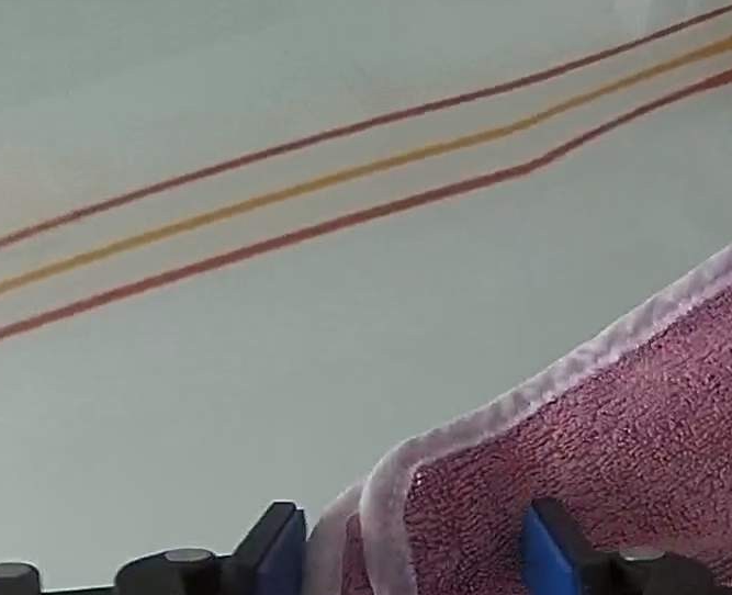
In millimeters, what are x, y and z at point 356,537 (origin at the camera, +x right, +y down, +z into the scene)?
(-2, 44, 149)

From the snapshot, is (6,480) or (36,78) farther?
(36,78)

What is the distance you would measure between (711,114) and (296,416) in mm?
168

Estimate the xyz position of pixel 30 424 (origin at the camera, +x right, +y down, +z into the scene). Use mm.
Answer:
(-92, 34, 213)

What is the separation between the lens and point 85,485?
7.90 inches

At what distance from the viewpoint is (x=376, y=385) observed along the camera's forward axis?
0.209m

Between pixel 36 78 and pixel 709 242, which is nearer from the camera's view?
pixel 709 242

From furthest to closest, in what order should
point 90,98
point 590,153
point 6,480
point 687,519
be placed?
point 90,98, point 590,153, point 6,480, point 687,519

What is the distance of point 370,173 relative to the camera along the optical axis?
25.4cm

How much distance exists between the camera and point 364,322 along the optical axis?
0.222 metres

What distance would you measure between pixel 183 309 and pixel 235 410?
0.038 meters

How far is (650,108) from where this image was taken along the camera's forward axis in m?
0.262

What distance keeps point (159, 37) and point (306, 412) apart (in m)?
0.184

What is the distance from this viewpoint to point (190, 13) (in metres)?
0.323

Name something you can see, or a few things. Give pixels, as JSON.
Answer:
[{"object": "glass table", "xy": [189, 8]}]

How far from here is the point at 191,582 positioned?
0.098m

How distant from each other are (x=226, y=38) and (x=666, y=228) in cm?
17.9

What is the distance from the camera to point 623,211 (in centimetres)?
23.5
